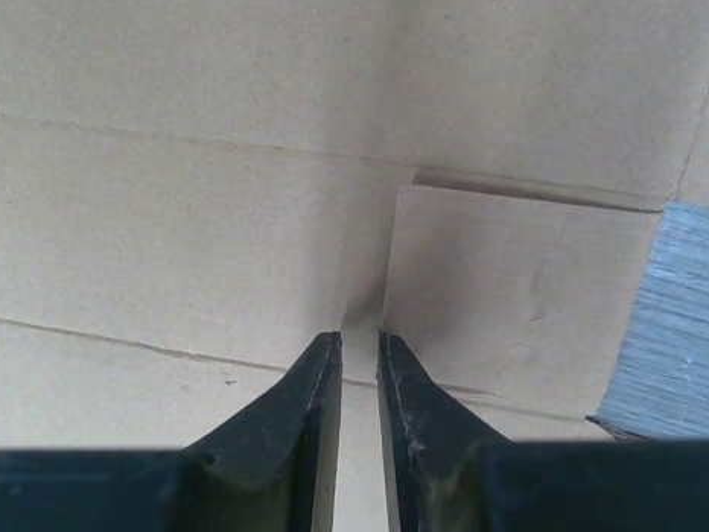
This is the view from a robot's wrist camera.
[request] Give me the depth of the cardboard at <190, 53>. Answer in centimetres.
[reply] 13.4 cm
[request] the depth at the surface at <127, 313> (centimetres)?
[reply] 16.7 cm
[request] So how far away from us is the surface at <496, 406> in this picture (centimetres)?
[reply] 15.4 cm
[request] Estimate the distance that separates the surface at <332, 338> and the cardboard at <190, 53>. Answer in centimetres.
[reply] 7.2 cm
